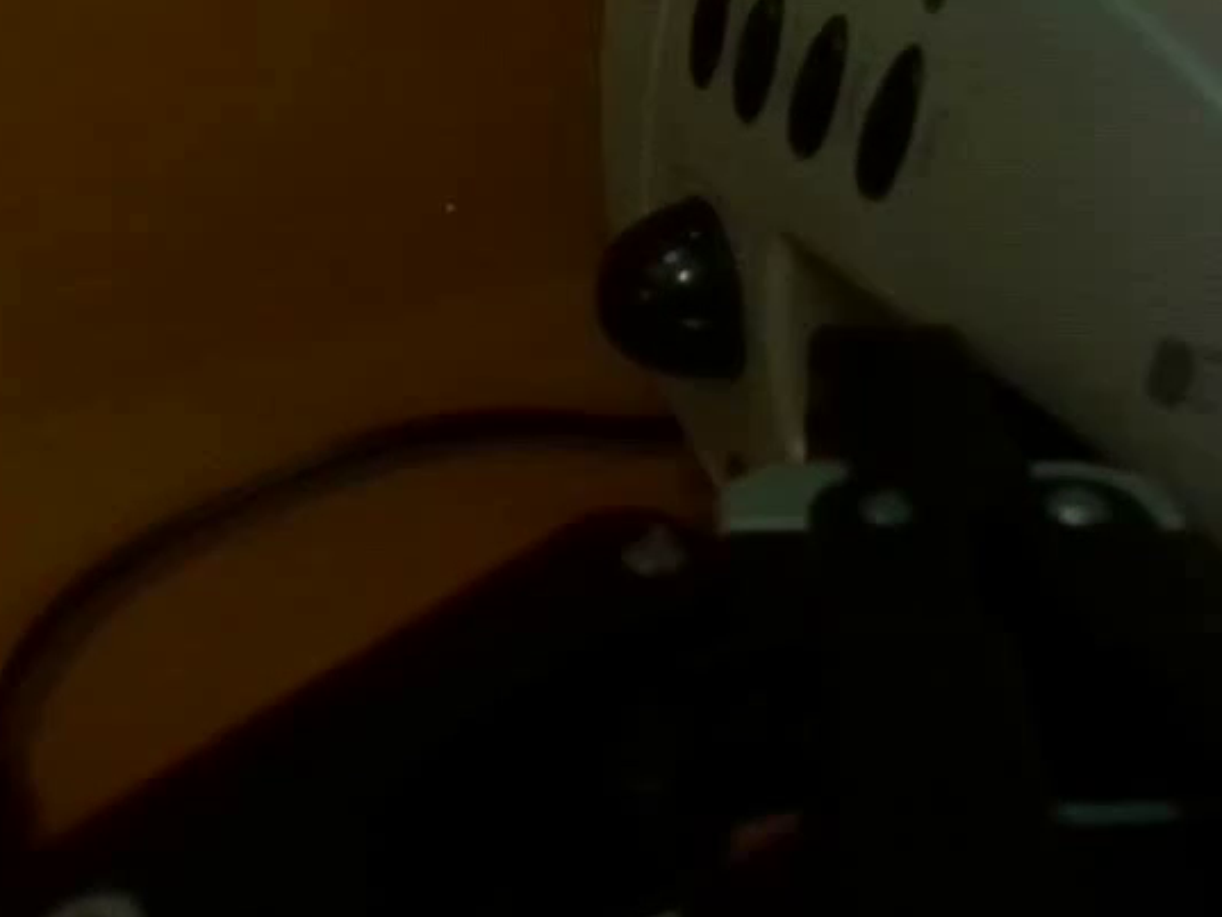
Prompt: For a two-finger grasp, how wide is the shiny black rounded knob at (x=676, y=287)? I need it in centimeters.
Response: 2.0cm

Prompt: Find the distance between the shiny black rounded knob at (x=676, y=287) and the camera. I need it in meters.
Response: 0.215m

